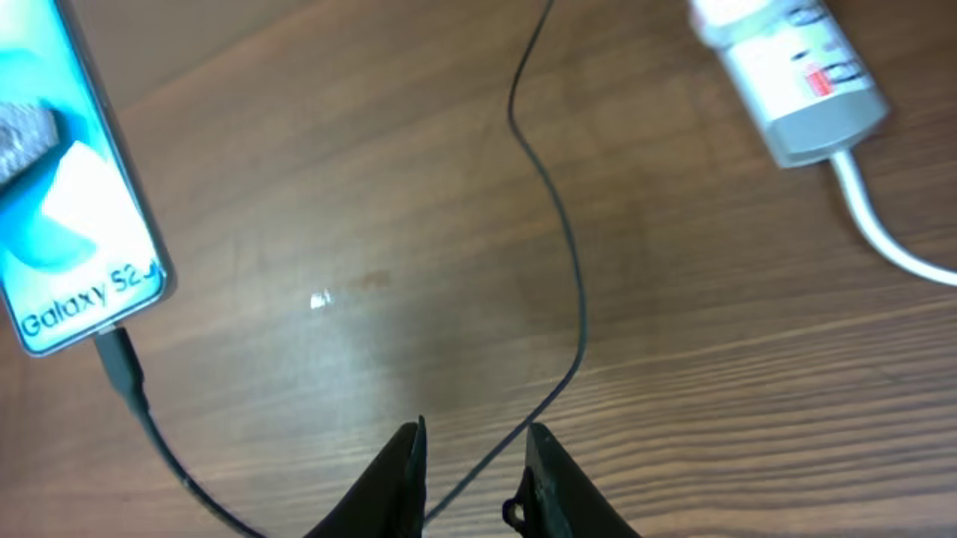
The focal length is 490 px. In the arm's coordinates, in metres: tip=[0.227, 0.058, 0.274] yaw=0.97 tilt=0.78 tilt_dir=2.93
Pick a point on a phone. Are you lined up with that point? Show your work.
Phone: pixel (84, 259)
Going straight down, the gripper lands at: (612, 418)
Error right in the image ≈ -0.164 m
Error up in the image ≈ 0.059 m
Image right, in the arm's axes = (cos(yaw), sin(yaw)) = (cos(0.97), sin(0.97)) = (0.565, 0.825)
Image up, in the arm's axes = (-sin(yaw), cos(yaw)) = (-0.825, 0.565)
Move = error right · image right + error up · image up = -0.164 · (0.565, 0.825) + 0.059 · (-0.825, 0.565) = (-0.141, -0.102) m
Target = tip + move = (0.227, 0.058) + (-0.141, -0.102) = (0.086, -0.044) m
Distance to move = √((-0.141)² + (-0.102)²) = 0.174 m
Lined up (within 0.02 m)? 0.174 ≥ 0.02, so no
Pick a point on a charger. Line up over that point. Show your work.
Charger: pixel (815, 103)
Going straight down, the gripper lands at: (612, 418)
Error right in the image ≈ 0.153 m
Error up in the image ≈ 0.208 m
Image right, in the arm's axes = (cos(yaw), sin(yaw)) = (cos(0.97), sin(0.97)) = (0.565, 0.825)
Image up, in the arm's axes = (-sin(yaw), cos(yaw)) = (-0.825, 0.565)
Move = error right · image right + error up · image up = 0.153 · (0.565, 0.825) + 0.208 · (-0.825, 0.565) = (-0.085, 0.244) m
Target = tip + move = (0.227, 0.058) + (-0.085, 0.244) = (0.142, 0.302) m
Distance to move = √((-0.085)² + 0.244²) = 0.258 m
Lined up before the move (within 0.02 m)? 0.258 ≥ 0.02, so no
